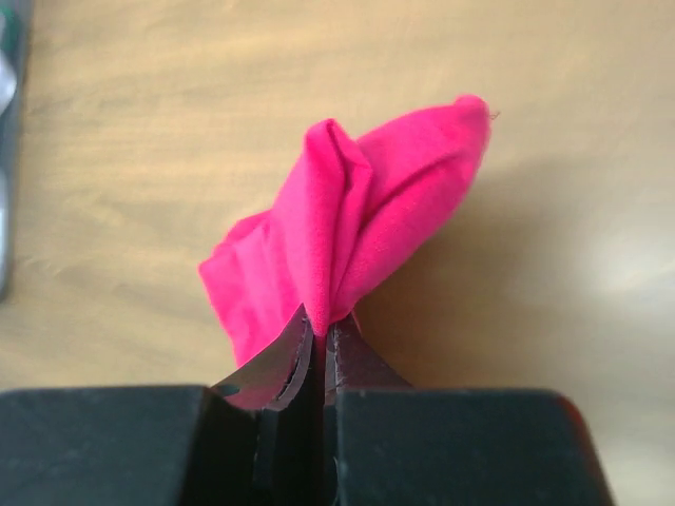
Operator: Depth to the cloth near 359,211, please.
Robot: 12.6 centimetres
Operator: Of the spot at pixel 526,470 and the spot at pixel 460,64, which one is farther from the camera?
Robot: the spot at pixel 460,64
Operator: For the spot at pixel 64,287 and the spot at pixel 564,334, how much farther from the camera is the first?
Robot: 18.8 centimetres
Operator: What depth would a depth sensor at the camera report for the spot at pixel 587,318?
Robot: 20.4 centimetres
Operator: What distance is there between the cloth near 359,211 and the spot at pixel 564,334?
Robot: 14.6 centimetres
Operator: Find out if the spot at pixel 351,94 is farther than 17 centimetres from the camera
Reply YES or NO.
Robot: YES
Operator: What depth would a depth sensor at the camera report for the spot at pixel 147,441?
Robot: 3.1 centimetres
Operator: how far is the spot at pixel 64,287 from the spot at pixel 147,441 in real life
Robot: 44.2 centimetres
